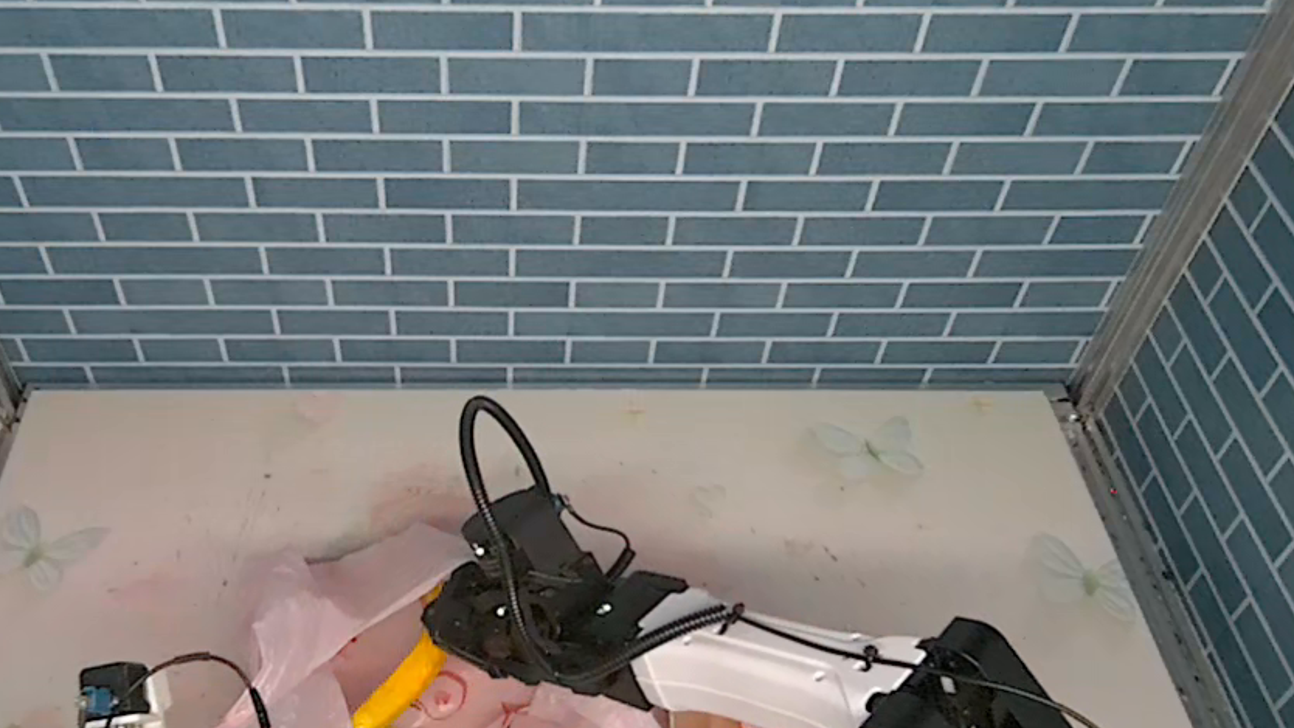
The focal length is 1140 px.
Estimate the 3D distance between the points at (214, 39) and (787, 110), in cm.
50.0
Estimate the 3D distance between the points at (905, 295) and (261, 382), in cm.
69.9
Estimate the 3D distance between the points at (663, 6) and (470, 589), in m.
0.503
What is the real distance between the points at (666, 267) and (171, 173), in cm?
48.6
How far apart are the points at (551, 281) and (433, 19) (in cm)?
29.9
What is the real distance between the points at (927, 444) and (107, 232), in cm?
86.8
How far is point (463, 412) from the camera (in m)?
0.764
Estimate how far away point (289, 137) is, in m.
1.034
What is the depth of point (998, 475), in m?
1.196
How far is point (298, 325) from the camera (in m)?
1.207
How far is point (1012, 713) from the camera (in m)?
0.557
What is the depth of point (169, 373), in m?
1.261
